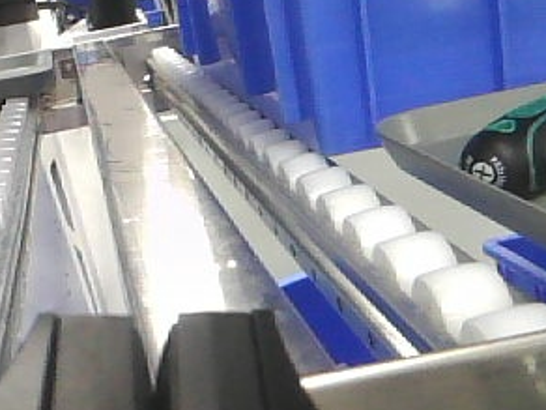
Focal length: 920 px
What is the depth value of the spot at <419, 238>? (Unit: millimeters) Estimated at 339 mm.
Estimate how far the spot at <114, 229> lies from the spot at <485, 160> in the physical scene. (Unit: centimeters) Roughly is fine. Just about 14 cm.
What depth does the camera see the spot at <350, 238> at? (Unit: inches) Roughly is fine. The spot at <350, 238> sits about 14 in away.
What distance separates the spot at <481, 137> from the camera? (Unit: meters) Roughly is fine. 0.34 m from the camera.
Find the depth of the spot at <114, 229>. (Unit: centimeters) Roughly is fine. That's 36 cm.
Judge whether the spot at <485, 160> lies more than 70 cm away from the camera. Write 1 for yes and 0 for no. 0
